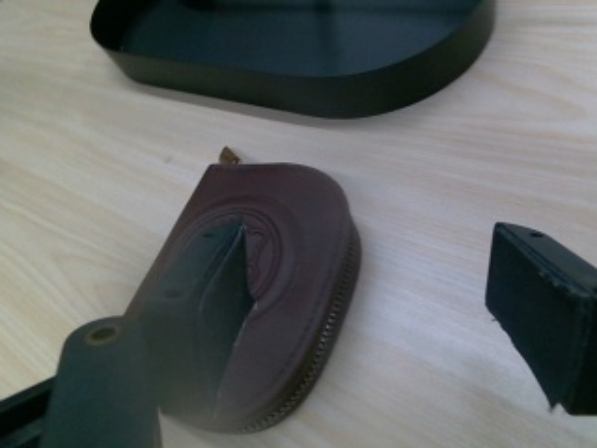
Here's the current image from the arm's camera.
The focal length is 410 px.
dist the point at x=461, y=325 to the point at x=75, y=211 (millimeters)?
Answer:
227
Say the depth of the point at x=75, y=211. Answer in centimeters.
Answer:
25.5
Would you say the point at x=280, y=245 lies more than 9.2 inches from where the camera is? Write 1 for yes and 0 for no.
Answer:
0
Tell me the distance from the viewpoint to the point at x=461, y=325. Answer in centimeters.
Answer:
14.8
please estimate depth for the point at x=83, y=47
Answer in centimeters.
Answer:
36.4
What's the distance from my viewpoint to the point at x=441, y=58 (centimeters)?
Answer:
19.1
